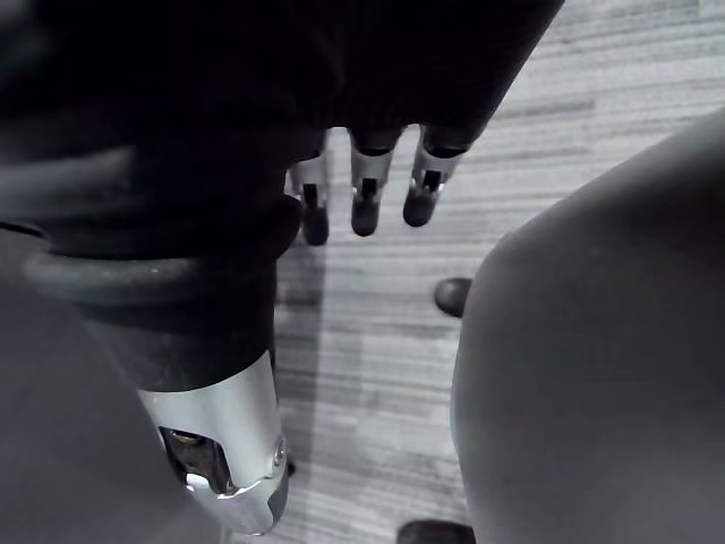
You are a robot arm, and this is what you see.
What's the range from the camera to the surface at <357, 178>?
Around 0.142 m
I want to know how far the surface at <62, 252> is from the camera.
Around 0.045 m
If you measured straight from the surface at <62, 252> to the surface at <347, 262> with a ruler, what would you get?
Around 0.564 m
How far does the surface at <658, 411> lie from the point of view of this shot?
Around 0.110 m
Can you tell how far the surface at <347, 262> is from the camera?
Around 0.607 m
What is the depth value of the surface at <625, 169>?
Around 0.175 m
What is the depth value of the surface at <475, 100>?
Around 0.069 m
